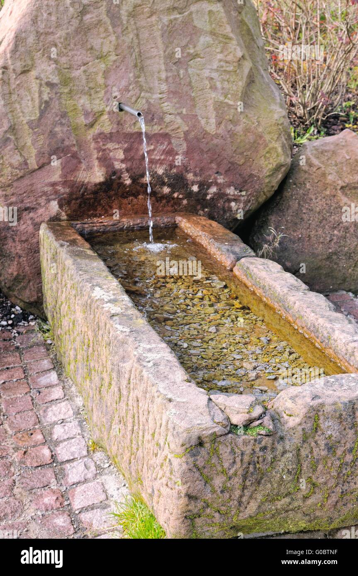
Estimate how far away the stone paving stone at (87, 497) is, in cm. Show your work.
Edges: (69, 499), (104, 489)
Actual span ≈ 16.7 cm
Apparent span = sqrt((104 - 69)^2 + (499 - 489)^2) = 36 px
Focal length ≈ 600 px
Distance from the camera = focal length * actual span / apparent span = 600 * 16.7 / 36 = 278.3 cm
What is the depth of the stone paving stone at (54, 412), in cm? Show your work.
Edges: (40, 417), (72, 410)
Actual span ≈ 18.7 cm
Apparent span = sqrt((72 - 40)^2 + (417 - 410)^2) = 33 px
Distance from the camera = focal length * actual span / apparent span = 600 * 18.7 / 33 = 340.0 cm
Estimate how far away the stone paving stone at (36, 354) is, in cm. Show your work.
Edges: (23, 356), (46, 350)
Actual span ≈ 15.7 cm
Apparent span = sqrt((46 - 23)^2 + (356 - 350)^2) = 24 px
Distance from the camera = focal length * actual span / apparent span = 600 * 15.7 / 24 = 392.5 cm
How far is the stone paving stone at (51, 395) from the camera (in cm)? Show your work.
Edges: (35, 398), (63, 391)
Actual span ≈ 16.8 cm
Apparent span = sqrt((63 - 35)^2 + (398 - 391)^2) = 29 px
Distance from the camera = focal length * actual span / apparent span = 600 * 16.8 / 29 = 347.6 cm
